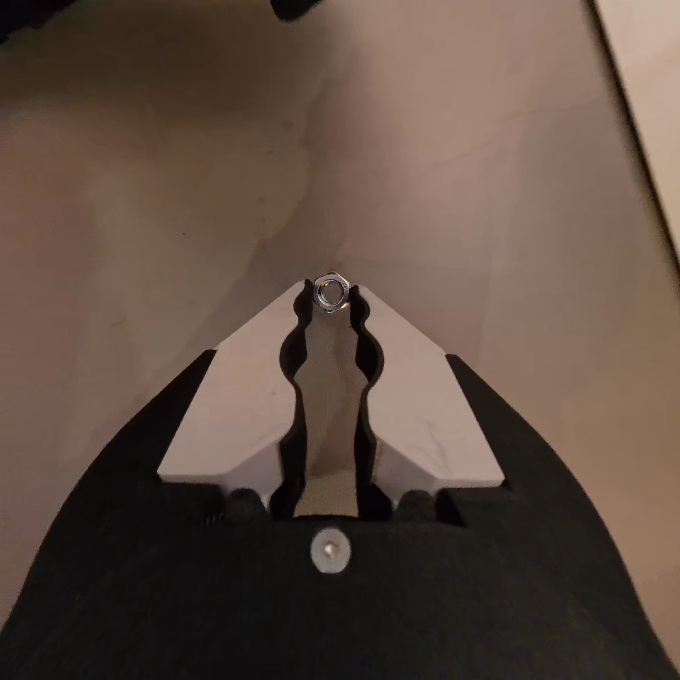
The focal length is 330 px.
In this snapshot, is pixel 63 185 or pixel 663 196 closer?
pixel 663 196

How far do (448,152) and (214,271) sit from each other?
131mm

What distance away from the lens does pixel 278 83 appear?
16.1 centimetres

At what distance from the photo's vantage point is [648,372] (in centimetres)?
16.1

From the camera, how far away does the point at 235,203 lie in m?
0.168

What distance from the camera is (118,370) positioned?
17.9cm

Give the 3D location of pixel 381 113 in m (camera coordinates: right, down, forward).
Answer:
(0.020, -0.112, 0.159)

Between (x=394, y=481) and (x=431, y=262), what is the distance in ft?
0.392

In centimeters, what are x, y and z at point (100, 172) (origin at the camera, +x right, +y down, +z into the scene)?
(-12.9, -9.0, 17.1)

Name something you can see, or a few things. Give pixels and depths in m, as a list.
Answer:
- small silver hex nut (330,294): 0.154 m

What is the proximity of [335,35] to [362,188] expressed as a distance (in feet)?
0.252

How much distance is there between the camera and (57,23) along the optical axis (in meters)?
0.164

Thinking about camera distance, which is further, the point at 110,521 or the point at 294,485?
the point at 294,485

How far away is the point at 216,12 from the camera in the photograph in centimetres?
15.9

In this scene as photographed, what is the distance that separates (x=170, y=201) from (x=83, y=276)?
6.4cm

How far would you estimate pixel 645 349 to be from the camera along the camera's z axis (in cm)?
16.1

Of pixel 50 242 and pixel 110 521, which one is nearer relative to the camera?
pixel 110 521

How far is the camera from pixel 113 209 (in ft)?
0.564
